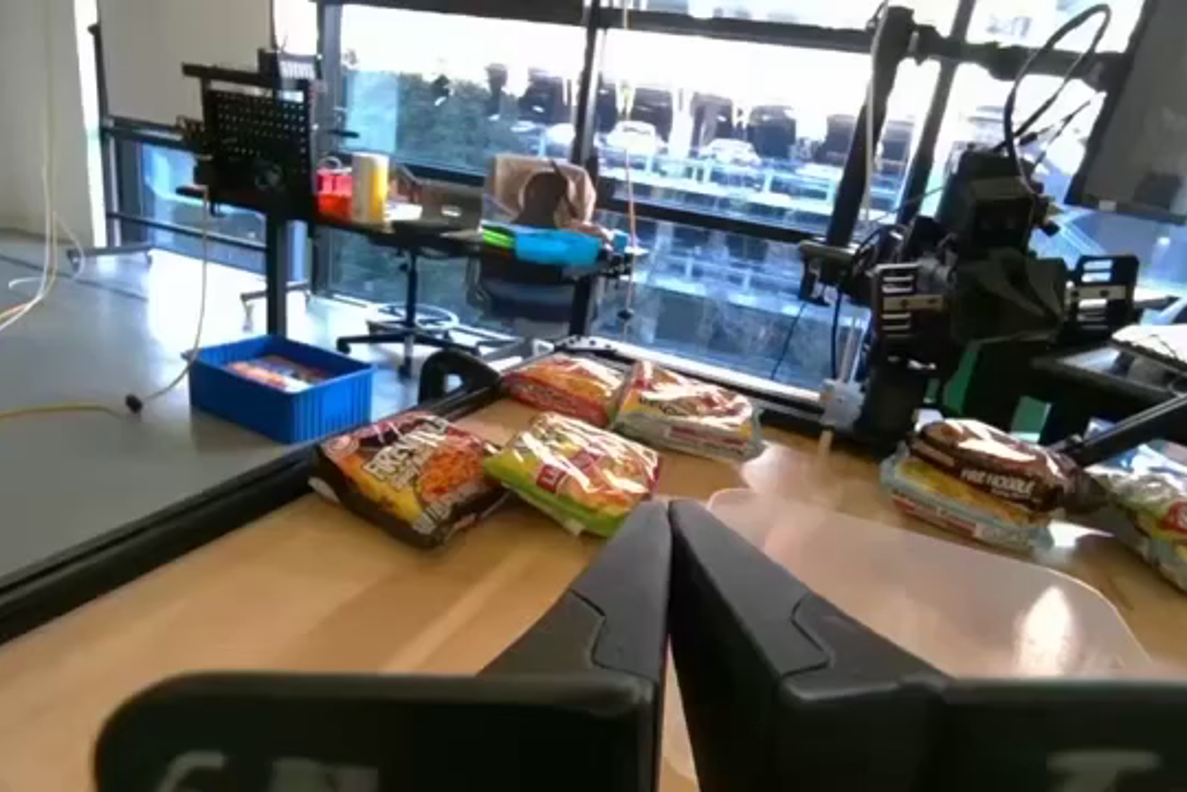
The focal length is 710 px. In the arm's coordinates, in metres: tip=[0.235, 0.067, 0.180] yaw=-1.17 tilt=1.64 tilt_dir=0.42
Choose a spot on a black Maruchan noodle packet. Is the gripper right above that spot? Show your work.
Black Maruchan noodle packet: pixel (401, 474)
Spot straight below the gripper: below the picture
Gap right in the picture: about -0.114 m
Gap up in the picture: about 0.323 m
Picture right, in the arm's axes = (cos(yaw), sin(yaw)) = (cos(-1.17), sin(-1.17)) = (0.390, -0.921)
Picture up, in the arm's axes = (-sin(yaw), cos(yaw)) = (0.921, 0.390)
Move = gap right * picture right + gap up * picture up = -0.114 * (0.390, -0.921) + 0.323 * (0.921, 0.390) = (0.253, 0.231) m
New position = tip + move = (0.235, 0.067) + (0.253, 0.231) = (0.488, 0.298) m
Length of the move = sqrt(0.253^2 + 0.231^2) = 0.343 m
Lined up (within 0.02 m)? 0.343 >= 0.02, so no
